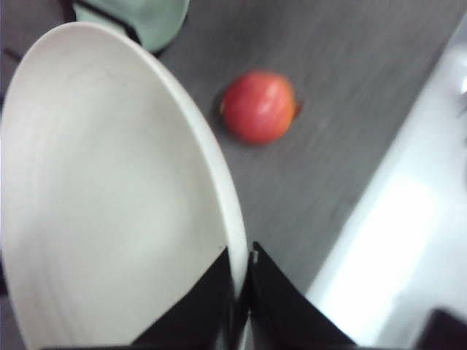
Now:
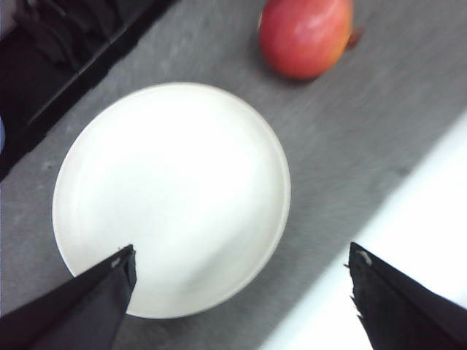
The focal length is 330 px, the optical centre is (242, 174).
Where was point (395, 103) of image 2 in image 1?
[336, 147]
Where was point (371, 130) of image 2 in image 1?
[322, 172]
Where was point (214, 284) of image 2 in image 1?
hidden
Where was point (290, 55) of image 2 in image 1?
[252, 133]
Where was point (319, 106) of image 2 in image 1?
[280, 159]
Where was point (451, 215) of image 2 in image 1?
[389, 228]
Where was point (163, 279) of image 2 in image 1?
hidden
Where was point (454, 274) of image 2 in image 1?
[398, 271]
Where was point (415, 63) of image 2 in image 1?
[347, 111]
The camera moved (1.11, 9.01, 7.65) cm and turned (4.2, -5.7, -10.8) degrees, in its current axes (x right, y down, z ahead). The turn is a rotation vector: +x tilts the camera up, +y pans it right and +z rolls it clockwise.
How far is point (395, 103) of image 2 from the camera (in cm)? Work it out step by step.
Same point in image 1: (336, 147)
Lens distortion: small
Without the rotation = (336, 147) rotated by (-4.2, 5.7, 10.8) degrees = (374, 192)
Shift in y = 192 − 103 = 89 px
Pixels from centre = 192 − 174 = 18 px
Depth = (focal length × move down − pixels from centre × move ahead) ÷ shift = (330 × 9.01 − 18 × 7.65) ÷ 89 = (2973.3 − 137.7) ÷ 89 = 2835.6 ÷ 89 = 31.9 cm
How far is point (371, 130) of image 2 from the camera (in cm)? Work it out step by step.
Same point in image 1: (322, 172)
Lens distortion: small
Without the rotation = (322, 172) rotated by (-4.2, 5.7, 10.8) degrees = (355, 215)
Shift in y = 215 − 130 = 85 px
Pixels from centre = 215 − 174 = 41 px
Depth = (focal length × move down − pixels from centre × move ahead) ÷ shift = (330 × 9.01 − 41 × 7.65) ÷ 85 = (2973.3 − 313.65) ÷ 85 = 2659.65 ÷ 85 = 31.3 cm
